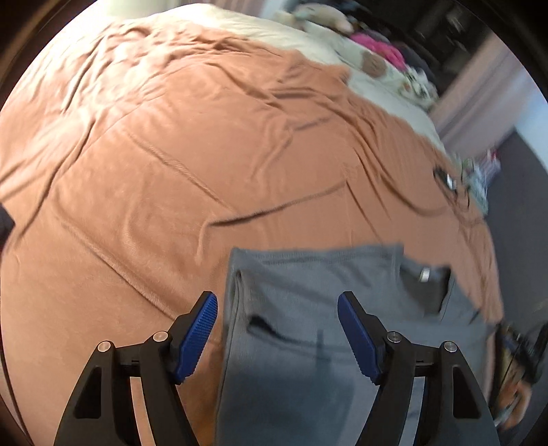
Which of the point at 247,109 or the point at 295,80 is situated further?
the point at 295,80

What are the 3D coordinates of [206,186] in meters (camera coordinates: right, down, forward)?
(-0.075, -0.056, 0.217)

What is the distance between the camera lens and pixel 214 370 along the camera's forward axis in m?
0.14

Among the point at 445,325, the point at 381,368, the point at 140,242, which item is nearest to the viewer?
the point at 381,368

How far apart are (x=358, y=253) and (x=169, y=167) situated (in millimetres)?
244

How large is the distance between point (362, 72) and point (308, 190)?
1237 mm

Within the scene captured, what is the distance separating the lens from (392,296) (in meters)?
0.23

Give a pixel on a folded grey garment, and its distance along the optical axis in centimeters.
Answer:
(308, 309), 18.1 centimeters

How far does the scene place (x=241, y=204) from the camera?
0.737ft

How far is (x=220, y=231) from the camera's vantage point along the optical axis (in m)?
0.20

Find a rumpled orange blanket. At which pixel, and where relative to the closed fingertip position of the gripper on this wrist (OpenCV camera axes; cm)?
[171,154], offset (-12.8, -13.8, 9.5)

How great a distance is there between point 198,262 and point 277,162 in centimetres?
17.5

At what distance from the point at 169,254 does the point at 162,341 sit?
0.12 metres

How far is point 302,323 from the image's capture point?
172 mm

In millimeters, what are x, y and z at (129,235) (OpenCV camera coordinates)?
(-137, -3, 165)

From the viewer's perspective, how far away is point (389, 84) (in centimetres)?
95.9

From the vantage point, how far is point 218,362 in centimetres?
14.3

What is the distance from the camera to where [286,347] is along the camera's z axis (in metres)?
0.16

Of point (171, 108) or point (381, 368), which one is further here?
point (171, 108)
